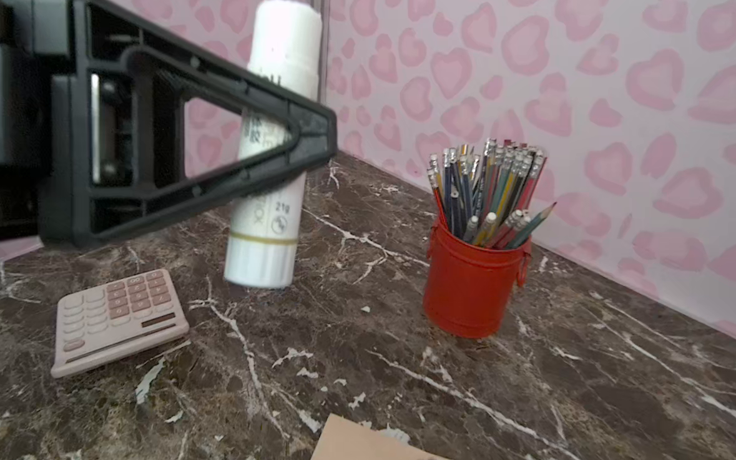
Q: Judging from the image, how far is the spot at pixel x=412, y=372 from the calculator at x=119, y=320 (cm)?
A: 30.5 cm
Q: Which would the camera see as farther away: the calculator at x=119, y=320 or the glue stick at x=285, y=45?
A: The calculator
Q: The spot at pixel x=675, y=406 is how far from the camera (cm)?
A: 45.1 cm
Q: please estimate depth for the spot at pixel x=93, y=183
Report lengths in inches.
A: 4.2 in
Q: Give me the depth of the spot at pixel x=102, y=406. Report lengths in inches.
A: 14.4 in
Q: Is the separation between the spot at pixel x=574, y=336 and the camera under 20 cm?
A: No
